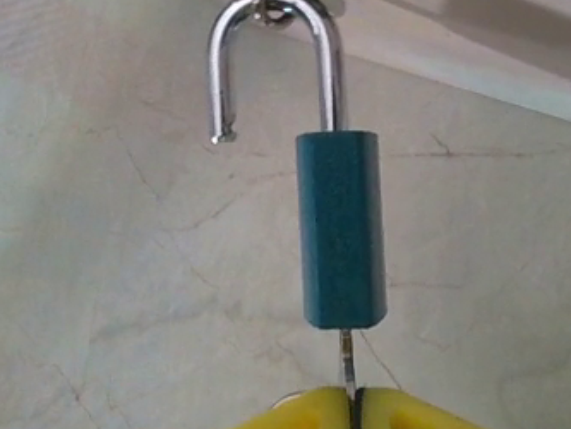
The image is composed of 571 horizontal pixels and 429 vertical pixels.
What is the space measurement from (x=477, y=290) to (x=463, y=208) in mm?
17

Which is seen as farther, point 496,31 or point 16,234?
point 16,234

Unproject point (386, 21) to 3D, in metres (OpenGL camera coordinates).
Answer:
(0.017, 0.033, -0.111)

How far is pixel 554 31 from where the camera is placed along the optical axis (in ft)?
0.238

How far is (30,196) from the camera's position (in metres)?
0.315

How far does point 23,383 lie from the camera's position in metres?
0.257

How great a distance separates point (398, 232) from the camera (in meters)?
0.142

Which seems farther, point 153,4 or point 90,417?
point 153,4

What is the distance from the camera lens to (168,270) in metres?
0.206

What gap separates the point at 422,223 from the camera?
0.138 metres

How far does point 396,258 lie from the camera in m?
0.140

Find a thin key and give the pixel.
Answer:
[347, 361]

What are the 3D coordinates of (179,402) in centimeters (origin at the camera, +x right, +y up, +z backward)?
(-2.7, -4.9, -18.2)

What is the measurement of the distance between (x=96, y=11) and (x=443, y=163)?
0.815ft

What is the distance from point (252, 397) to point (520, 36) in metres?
0.109

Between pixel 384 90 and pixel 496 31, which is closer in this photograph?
pixel 496 31

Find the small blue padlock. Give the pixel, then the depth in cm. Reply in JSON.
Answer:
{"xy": [340, 230], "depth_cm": 8.3}

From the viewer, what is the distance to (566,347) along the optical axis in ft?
0.351

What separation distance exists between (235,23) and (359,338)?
73 mm
